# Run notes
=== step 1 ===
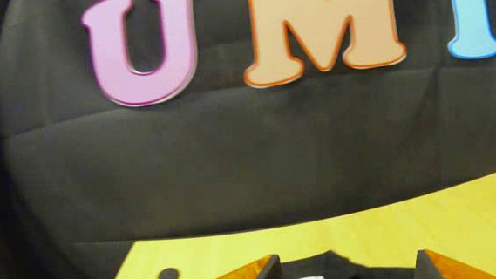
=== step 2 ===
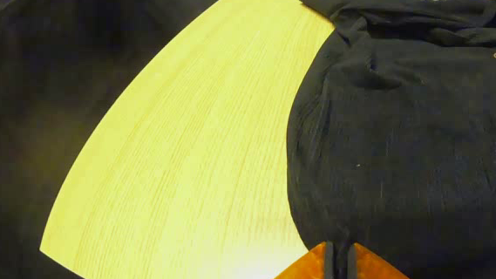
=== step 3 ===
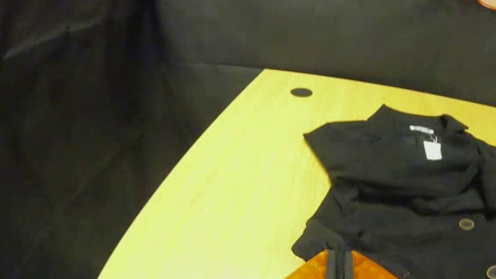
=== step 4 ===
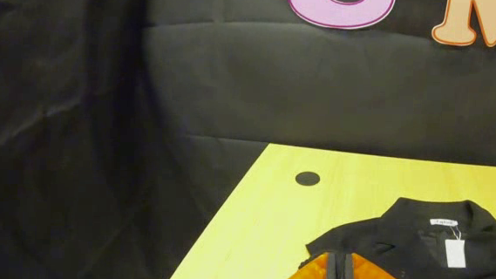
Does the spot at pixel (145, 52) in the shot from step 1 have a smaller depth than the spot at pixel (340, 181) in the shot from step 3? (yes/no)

No.

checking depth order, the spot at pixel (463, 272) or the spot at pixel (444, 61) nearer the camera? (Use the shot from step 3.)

The spot at pixel (463, 272).

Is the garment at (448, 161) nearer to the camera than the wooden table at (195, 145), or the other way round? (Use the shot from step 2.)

The garment.

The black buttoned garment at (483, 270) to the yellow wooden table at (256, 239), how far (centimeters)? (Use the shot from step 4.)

~33.7 cm.

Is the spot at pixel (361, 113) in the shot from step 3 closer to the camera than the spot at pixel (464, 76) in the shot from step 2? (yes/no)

No.

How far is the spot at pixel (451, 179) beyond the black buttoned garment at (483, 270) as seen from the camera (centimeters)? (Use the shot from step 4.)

~25.3 cm.

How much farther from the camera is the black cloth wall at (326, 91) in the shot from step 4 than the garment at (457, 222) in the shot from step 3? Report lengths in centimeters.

38.7 cm.

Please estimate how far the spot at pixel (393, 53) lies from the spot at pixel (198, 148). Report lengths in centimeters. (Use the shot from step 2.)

~20.3 cm.

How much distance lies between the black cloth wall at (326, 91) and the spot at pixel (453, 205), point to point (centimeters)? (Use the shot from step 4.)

~41.6 cm.

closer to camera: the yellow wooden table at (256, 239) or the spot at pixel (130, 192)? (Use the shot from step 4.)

The yellow wooden table at (256, 239).

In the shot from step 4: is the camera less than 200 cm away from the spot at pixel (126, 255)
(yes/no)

Yes.

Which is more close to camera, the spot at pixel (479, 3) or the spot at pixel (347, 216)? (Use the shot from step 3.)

The spot at pixel (347, 216).

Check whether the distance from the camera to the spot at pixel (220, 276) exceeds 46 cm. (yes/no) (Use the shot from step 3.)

No.

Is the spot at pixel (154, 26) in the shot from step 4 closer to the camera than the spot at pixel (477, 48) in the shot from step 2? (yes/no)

No.

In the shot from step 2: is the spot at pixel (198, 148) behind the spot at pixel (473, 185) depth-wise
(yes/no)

Yes.

